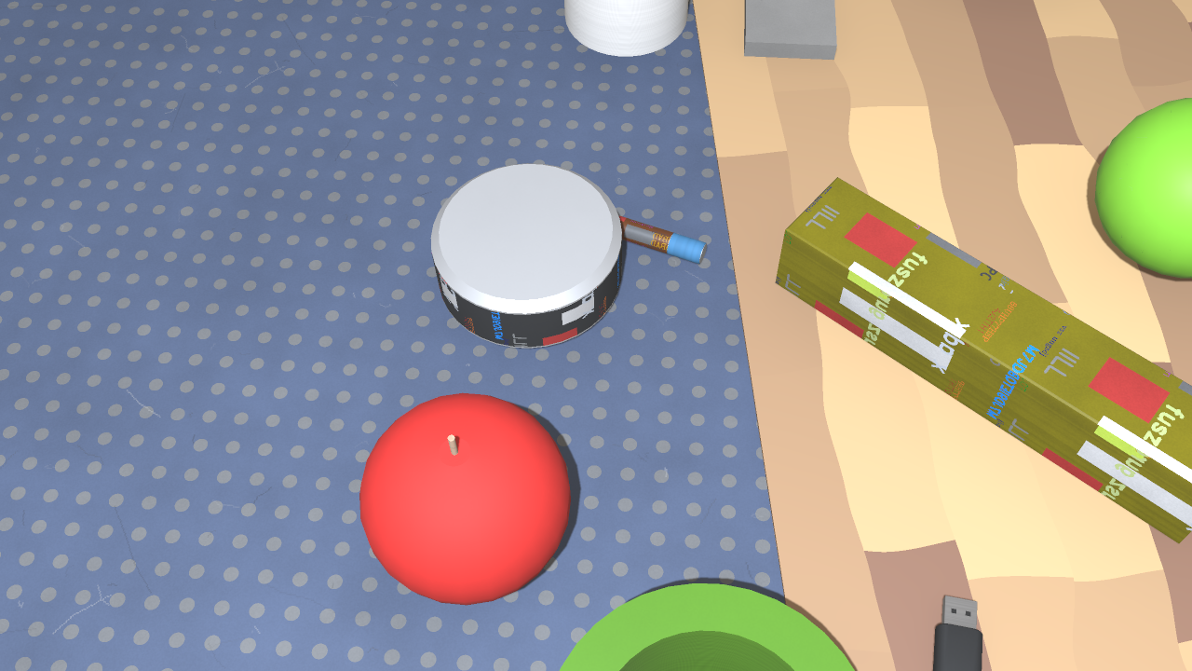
camera to the USB stick @ (957, 637) distance pls
(A) 1.871 m
(B) 0.432 m
(C) 0.899 m
Answer: (B)
distance from camera to the spot at (253, 314)?
(A) 0.534 m
(B) 3.213 m
(C) 0.971 m
(D) 1.766 m
Answer: (A)
Depth check: is the spot at (320, 167) in front of the can @ (528, 254) from the camera's point of view?
(A) No
(B) Yes
Answer: (A)
